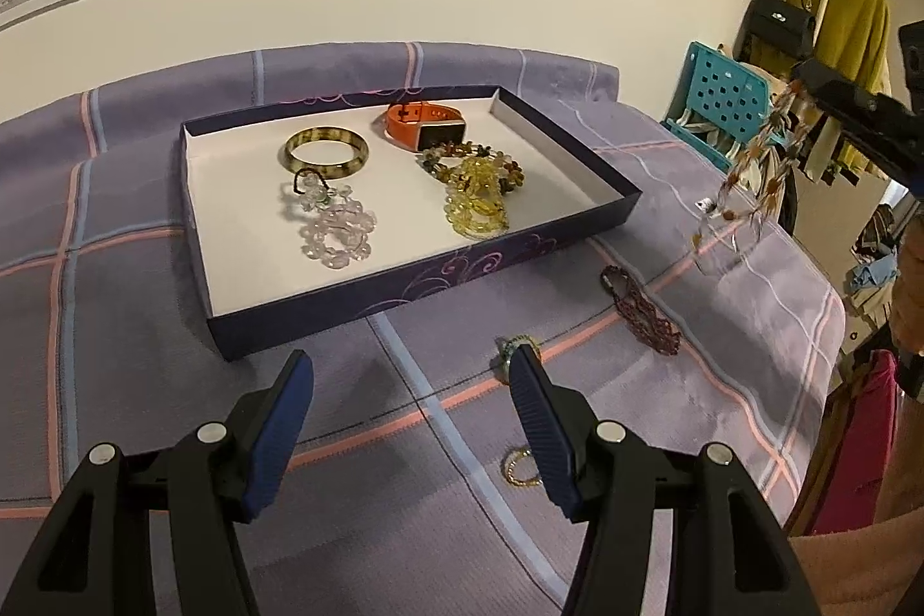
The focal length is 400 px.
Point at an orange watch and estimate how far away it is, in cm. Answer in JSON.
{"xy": [426, 124], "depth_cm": 28.7}
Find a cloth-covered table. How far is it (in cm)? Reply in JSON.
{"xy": [84, 327], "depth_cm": 15.1}
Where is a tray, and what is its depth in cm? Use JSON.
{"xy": [562, 147], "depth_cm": 32.2}
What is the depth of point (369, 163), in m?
0.283
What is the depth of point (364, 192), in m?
0.257
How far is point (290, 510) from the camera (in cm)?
12.1
